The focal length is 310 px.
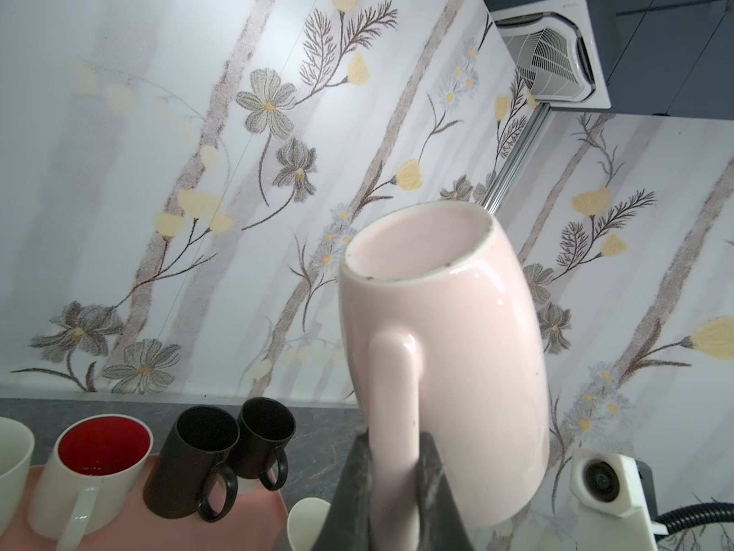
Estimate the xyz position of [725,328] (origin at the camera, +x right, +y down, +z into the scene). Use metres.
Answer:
(0.611, 0.085, 0.467)

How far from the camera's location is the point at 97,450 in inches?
15.37

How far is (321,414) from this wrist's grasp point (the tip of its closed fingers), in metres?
0.712

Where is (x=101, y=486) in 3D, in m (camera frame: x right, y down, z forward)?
(-0.265, 0.198, 0.339)

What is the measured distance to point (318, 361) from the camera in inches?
30.89

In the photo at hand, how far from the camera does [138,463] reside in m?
0.365

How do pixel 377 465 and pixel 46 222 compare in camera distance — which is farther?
pixel 46 222

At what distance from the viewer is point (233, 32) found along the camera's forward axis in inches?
18.30

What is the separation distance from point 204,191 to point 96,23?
210 mm

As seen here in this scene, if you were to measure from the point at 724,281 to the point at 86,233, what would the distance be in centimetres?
102.4

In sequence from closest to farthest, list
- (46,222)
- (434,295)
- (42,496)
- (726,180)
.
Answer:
(434,295) → (42,496) → (46,222) → (726,180)

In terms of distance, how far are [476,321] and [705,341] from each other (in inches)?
27.45

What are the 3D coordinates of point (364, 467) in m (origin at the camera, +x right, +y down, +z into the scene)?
(0.000, 0.045, 0.077)

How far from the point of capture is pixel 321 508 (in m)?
0.406

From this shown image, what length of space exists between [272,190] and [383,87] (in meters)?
0.289

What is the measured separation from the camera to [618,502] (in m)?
0.169

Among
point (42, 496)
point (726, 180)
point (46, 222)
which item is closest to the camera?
point (42, 496)

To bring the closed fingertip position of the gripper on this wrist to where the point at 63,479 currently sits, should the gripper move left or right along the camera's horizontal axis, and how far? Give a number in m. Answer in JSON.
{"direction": "left", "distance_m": 0.300}

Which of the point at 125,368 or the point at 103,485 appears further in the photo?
the point at 125,368

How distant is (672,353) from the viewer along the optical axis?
1.666 ft

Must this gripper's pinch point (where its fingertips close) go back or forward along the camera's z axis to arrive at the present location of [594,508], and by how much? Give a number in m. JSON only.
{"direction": "forward", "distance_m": 0.085}

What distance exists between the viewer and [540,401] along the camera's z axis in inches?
3.51

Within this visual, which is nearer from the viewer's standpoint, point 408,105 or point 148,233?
point 148,233

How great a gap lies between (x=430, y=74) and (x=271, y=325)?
1.989ft

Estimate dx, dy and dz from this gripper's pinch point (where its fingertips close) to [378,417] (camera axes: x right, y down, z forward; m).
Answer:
(-0.005, -0.017, -0.016)

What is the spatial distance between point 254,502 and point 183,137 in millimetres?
520

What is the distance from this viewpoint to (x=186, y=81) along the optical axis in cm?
46.2
